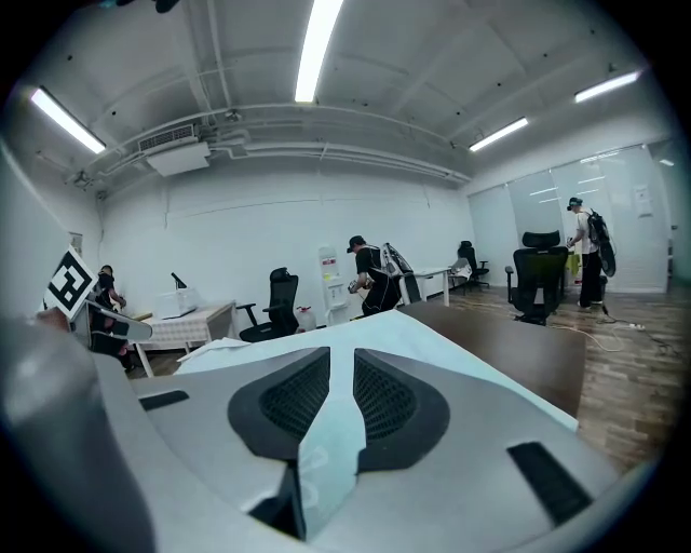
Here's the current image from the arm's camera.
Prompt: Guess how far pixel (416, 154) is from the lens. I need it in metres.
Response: ~2.845 m.

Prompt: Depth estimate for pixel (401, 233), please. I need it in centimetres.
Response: ~299.1 cm.

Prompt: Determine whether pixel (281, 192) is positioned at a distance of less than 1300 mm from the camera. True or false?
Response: False.

